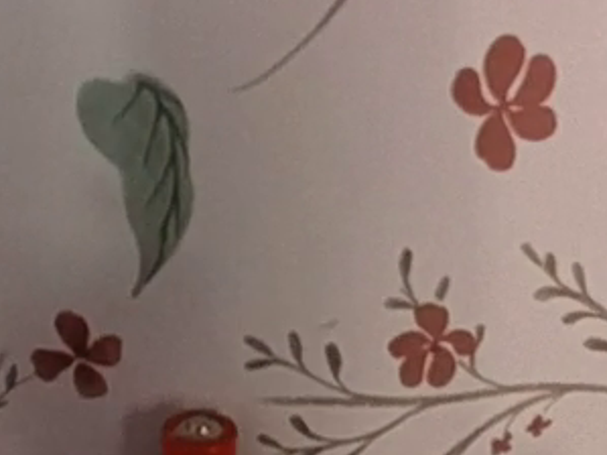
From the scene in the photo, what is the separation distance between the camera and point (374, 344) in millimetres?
97

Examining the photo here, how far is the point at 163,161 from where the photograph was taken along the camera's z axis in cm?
8.6

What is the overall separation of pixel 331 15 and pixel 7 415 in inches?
2.82

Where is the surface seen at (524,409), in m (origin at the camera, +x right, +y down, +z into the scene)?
(0.035, 0.029, 0.104)

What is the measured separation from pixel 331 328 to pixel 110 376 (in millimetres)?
31

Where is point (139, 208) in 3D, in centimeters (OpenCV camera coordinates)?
(-2.1, -0.2, 8.7)

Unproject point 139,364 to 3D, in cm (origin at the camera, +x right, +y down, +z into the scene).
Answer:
(-2.2, 1.9, 9.2)

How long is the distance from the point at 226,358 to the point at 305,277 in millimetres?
16

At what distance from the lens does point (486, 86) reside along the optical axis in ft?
0.295

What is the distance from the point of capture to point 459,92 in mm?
90

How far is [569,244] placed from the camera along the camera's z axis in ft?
0.320

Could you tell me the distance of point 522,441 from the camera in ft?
0.345

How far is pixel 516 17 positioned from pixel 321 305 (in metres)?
0.047

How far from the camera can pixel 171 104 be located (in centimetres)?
8.4

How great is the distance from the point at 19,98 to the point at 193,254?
1.20 inches

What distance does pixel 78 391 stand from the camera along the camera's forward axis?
3.63 inches

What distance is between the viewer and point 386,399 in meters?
0.099
